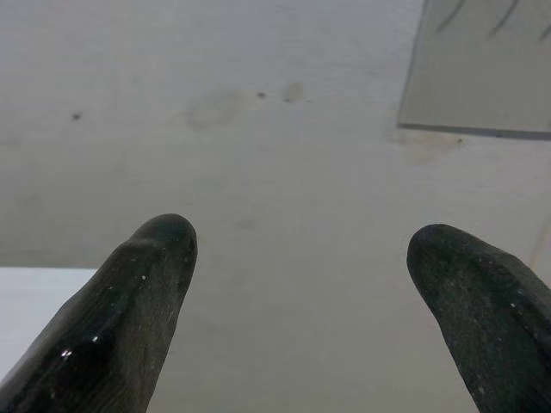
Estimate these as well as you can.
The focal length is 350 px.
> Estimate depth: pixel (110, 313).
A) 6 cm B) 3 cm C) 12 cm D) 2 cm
A
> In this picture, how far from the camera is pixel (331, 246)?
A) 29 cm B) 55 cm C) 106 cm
B
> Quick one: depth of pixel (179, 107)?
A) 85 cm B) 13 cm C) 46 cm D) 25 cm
C
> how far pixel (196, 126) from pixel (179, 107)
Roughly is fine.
3 cm
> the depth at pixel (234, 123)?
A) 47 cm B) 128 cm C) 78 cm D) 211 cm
A
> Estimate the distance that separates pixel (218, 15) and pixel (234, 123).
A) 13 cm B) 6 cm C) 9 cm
A
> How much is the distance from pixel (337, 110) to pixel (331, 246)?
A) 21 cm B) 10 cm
A
